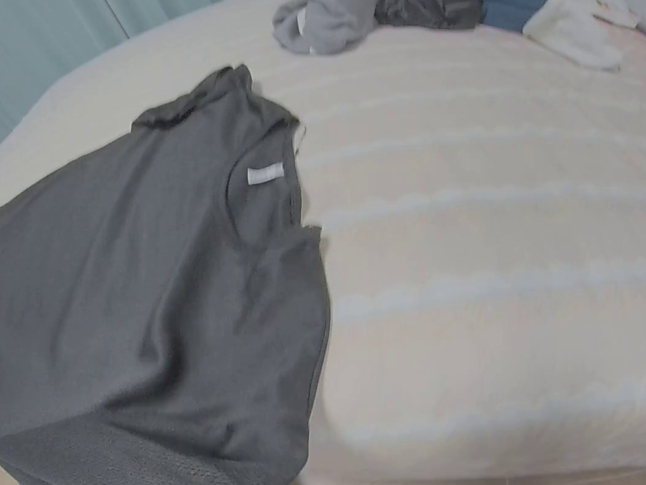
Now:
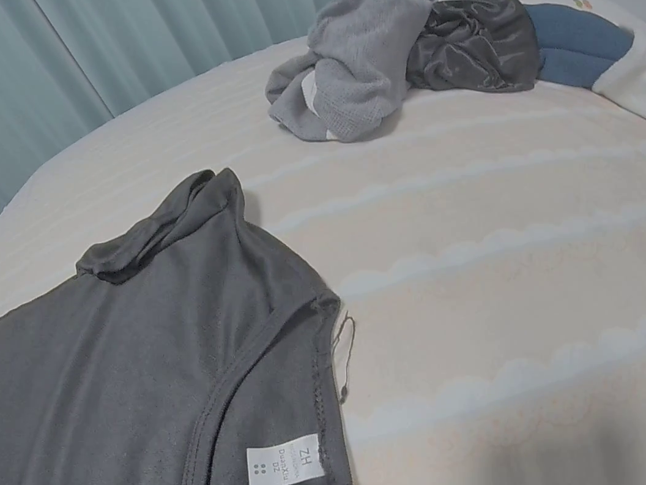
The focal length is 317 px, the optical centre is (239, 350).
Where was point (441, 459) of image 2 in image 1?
[340, 167]
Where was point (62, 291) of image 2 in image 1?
[119, 140]
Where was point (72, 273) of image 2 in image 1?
[124, 132]
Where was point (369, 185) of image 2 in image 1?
[328, 76]
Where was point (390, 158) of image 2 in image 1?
[346, 64]
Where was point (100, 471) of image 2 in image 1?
[160, 202]
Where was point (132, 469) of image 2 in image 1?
[181, 194]
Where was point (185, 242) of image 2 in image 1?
[213, 105]
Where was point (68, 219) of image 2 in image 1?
[109, 108]
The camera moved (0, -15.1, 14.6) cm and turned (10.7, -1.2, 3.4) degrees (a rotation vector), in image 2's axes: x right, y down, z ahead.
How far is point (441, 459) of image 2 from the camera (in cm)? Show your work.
Match in image 1: (340, 167)
Lens distortion: too large to triangulate
Depth by eye ≈ 10.8 cm
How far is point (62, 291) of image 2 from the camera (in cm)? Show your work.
Match in image 1: (119, 140)
Lens distortion: too large to triangulate
Depth by eye ≈ 29.0 cm
